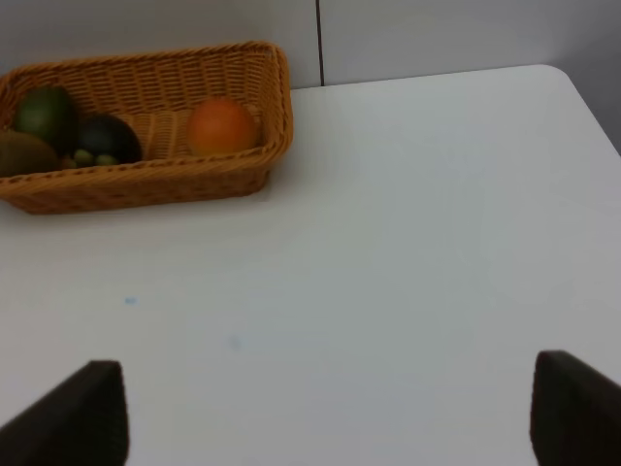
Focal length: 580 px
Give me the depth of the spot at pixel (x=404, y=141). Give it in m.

around 0.599m

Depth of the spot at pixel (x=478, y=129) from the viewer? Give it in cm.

around 60.2cm

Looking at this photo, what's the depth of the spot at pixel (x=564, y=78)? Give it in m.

around 0.653m

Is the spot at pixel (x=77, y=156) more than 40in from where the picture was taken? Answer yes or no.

no

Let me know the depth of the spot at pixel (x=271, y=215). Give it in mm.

around 537mm

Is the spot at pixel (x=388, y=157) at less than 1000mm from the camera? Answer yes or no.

yes

